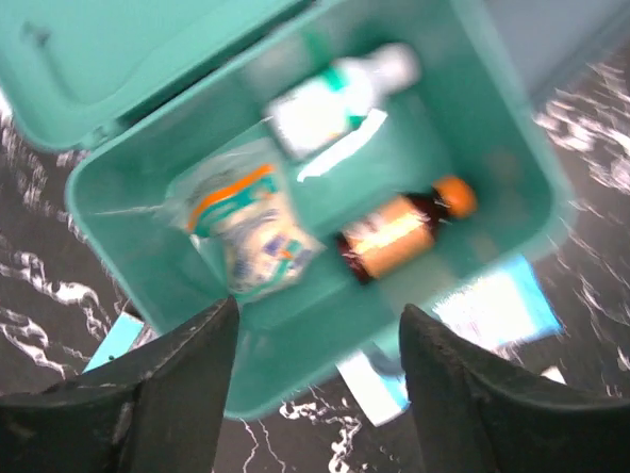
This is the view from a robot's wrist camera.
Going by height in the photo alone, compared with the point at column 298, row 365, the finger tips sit higher.
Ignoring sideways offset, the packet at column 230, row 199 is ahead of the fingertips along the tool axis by 12.3 cm.
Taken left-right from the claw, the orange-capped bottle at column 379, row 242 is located 3.9 cm right.
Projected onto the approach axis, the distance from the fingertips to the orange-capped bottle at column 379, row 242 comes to 10.6 cm.
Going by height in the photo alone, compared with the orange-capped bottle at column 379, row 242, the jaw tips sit lower.
